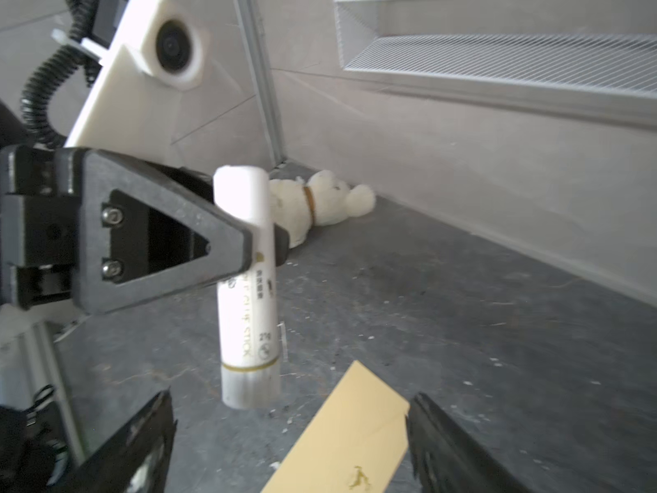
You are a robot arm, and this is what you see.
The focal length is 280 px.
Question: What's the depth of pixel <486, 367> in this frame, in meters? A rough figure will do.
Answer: Depth: 0.42 meters.

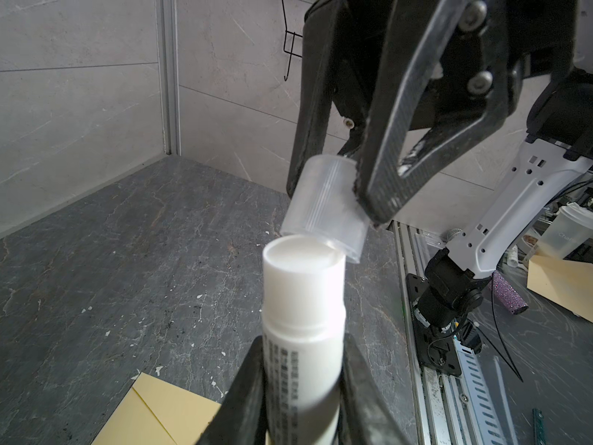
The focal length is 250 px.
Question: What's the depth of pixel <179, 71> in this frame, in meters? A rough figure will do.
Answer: Depth: 0.69 meters.

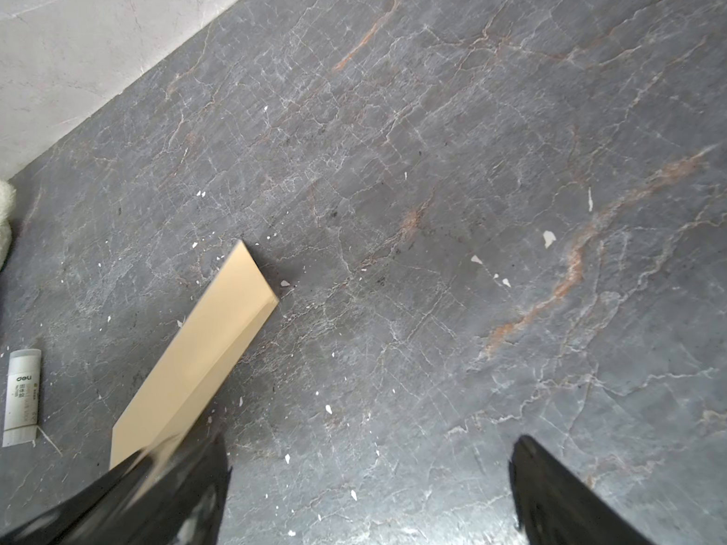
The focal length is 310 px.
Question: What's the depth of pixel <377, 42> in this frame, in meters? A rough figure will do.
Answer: Depth: 0.29 meters.

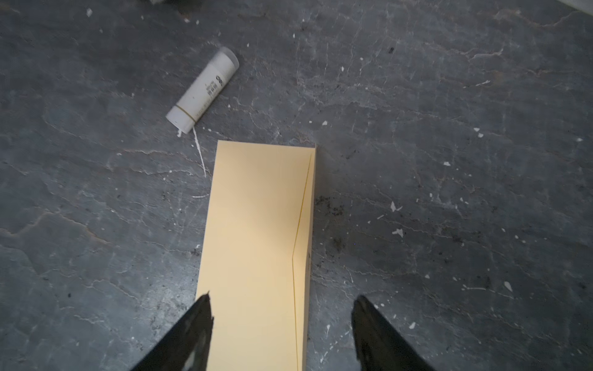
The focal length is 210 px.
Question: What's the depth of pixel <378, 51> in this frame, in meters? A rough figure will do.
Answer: Depth: 0.25 meters.

